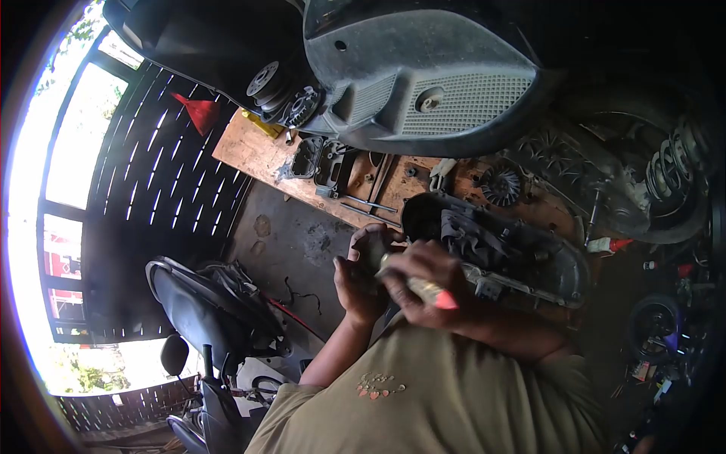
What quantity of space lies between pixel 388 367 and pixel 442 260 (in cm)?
14.2

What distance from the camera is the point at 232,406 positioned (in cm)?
44.7

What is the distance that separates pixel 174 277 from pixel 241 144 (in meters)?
0.78

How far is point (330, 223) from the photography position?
4.943 ft

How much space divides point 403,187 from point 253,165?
598 millimetres

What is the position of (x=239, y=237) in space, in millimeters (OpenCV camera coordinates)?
(-1094, 78, 1760)

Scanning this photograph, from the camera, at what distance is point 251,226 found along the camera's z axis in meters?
1.72

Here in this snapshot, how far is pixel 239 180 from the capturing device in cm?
169.5

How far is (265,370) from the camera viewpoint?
4.702 ft

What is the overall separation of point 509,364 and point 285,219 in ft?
5.34

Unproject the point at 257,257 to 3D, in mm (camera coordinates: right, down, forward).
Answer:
(-869, 227, 1674)

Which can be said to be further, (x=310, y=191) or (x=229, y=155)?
(x=229, y=155)

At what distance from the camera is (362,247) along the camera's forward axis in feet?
0.97

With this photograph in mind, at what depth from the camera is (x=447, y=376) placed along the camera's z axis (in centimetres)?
20.5

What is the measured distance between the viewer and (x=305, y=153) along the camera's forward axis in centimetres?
71.3

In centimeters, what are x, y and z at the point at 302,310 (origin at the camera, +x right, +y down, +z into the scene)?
(-42.4, 52.4, 138.7)

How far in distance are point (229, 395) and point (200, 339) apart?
486mm

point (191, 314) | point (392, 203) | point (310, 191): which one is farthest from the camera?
point (191, 314)

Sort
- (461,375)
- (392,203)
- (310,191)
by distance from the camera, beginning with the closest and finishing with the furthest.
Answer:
(461,375)
(392,203)
(310,191)

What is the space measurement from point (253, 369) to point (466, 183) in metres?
1.95

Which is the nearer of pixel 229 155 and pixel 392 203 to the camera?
pixel 392 203

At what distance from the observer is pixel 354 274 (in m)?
0.29

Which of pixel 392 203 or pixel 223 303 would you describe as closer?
pixel 392 203
